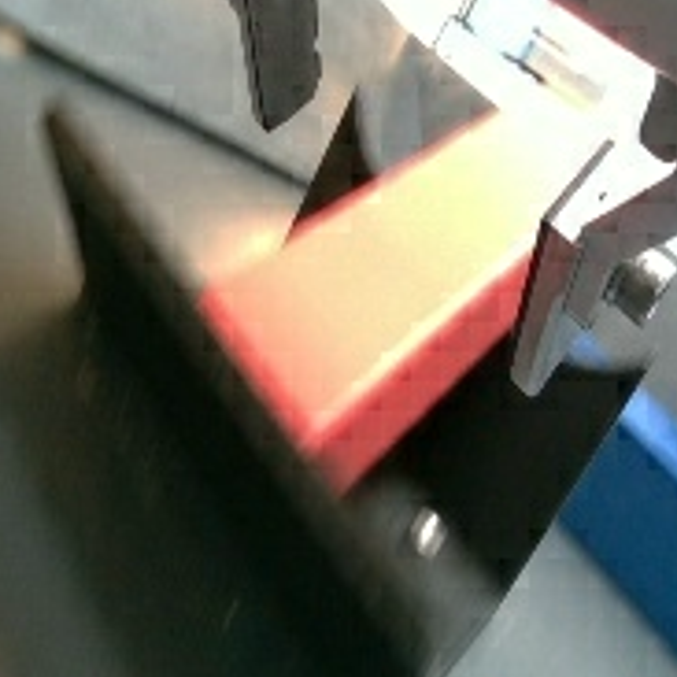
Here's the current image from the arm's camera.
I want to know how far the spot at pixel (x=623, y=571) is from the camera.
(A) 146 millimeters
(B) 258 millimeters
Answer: B
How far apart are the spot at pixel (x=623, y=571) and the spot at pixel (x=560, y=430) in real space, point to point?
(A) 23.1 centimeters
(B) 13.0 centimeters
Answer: B
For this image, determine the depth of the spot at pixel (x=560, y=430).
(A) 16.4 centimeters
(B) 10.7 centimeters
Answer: A
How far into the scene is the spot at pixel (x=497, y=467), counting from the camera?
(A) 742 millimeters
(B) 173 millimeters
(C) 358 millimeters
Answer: B
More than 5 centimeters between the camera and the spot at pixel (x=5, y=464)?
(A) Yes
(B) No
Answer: A
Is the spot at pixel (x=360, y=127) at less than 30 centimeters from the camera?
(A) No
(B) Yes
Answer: B
